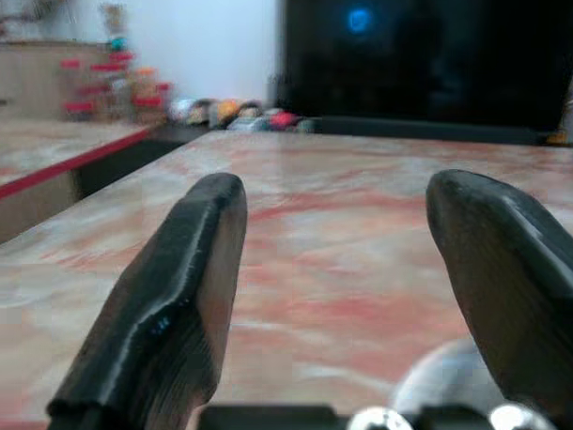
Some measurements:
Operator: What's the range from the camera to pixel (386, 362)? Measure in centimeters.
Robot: I'd estimate 23.3 centimeters.
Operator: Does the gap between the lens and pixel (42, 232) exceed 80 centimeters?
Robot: no
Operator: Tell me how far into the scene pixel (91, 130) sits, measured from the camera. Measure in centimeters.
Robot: Roughly 90.3 centimeters from the viewpoint.
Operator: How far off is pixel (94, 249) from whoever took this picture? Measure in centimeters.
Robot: I'd say 36.5 centimeters.
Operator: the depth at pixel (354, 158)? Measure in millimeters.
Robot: The depth is 733 millimeters.
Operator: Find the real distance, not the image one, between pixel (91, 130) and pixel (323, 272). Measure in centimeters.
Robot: Straight line: 79.9 centimeters.
